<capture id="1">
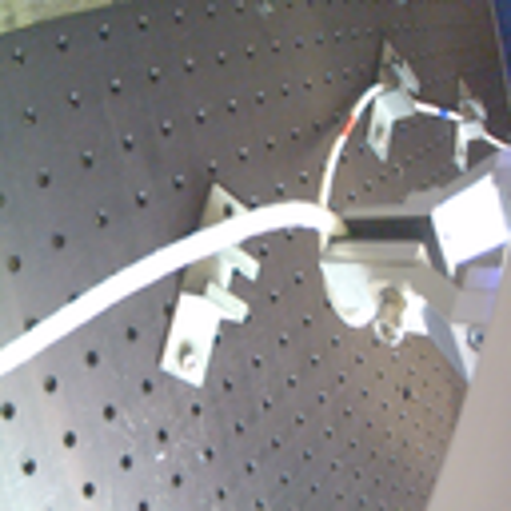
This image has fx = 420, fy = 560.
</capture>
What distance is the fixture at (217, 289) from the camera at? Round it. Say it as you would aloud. twenty-two centimetres
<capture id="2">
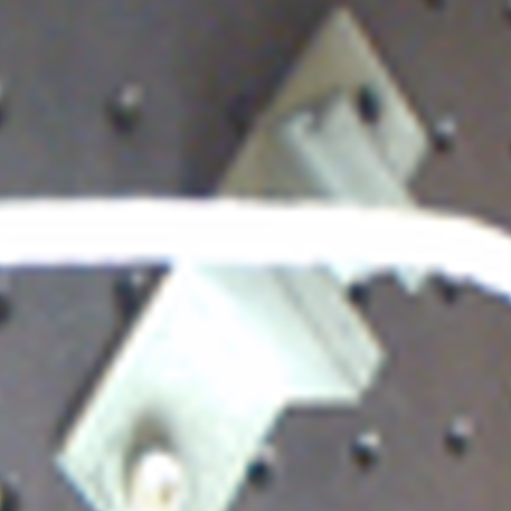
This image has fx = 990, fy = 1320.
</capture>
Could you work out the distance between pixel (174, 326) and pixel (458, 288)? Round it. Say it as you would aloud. seven centimetres
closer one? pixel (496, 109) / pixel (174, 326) pixel (174, 326)
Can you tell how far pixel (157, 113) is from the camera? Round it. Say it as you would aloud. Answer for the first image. twenty-three centimetres
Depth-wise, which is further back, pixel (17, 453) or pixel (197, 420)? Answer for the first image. pixel (197, 420)
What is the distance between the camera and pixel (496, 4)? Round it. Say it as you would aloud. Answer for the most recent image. twenty-two centimetres
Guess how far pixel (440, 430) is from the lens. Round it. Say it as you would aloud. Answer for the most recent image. twenty centimetres
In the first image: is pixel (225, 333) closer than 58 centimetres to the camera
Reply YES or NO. YES
